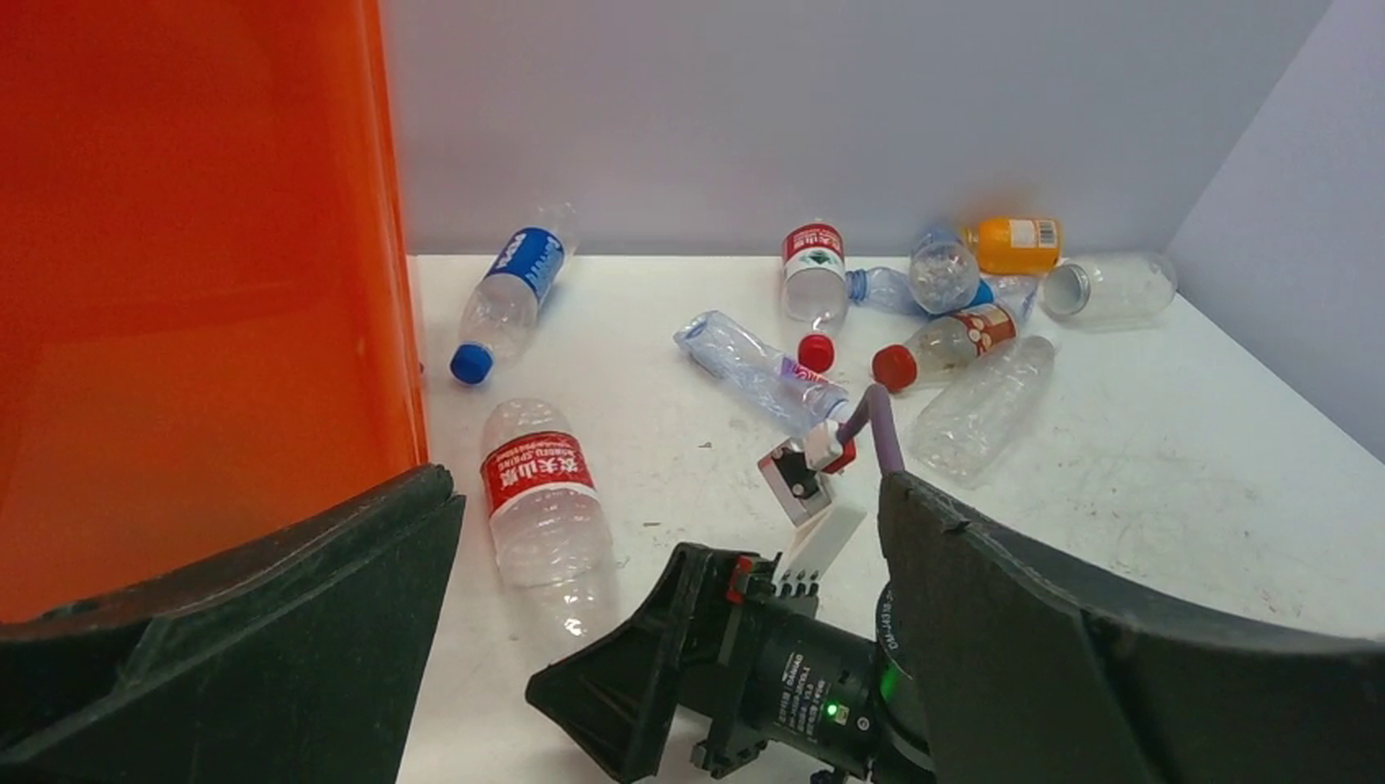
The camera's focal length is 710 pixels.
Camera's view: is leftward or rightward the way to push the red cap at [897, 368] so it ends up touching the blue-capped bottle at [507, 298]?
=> leftward
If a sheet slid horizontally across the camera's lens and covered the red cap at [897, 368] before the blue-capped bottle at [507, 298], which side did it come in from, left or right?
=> right
